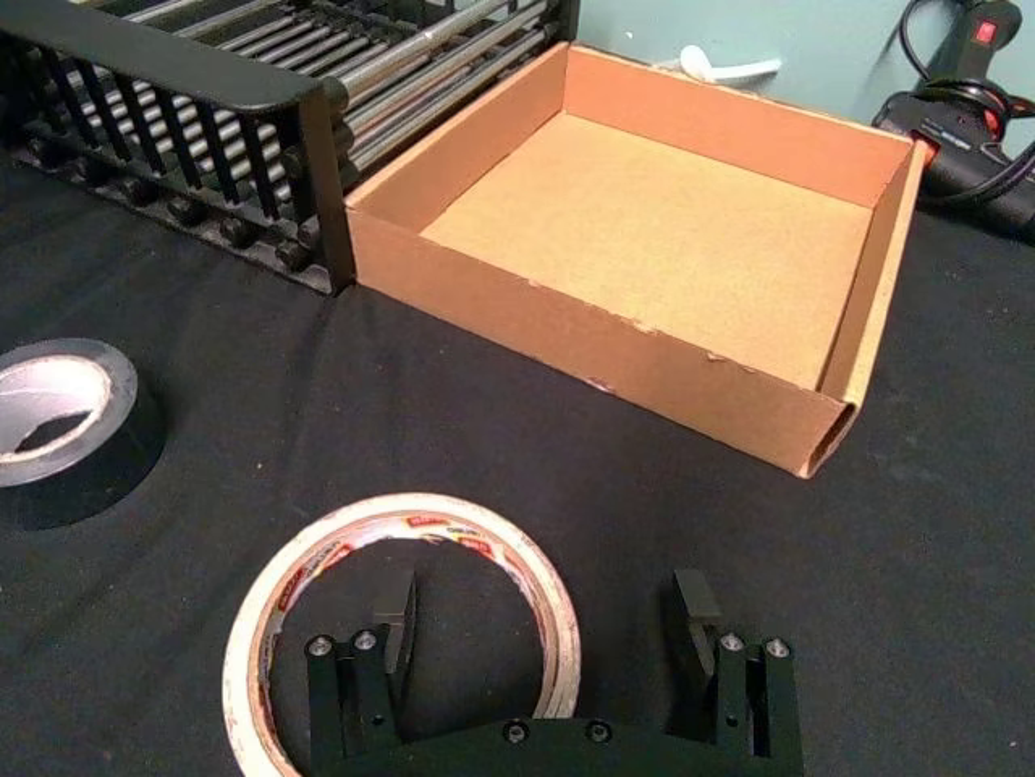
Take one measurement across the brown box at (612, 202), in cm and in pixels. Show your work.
Physical size ≈ 20.1 cm
Endpoints: (441, 128), (883, 321)
Size in pixels = √((883 − 441)² + (321 − 128)²) = 482 px
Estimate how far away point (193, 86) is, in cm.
20.4
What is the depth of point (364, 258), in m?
0.26
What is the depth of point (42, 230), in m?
0.29
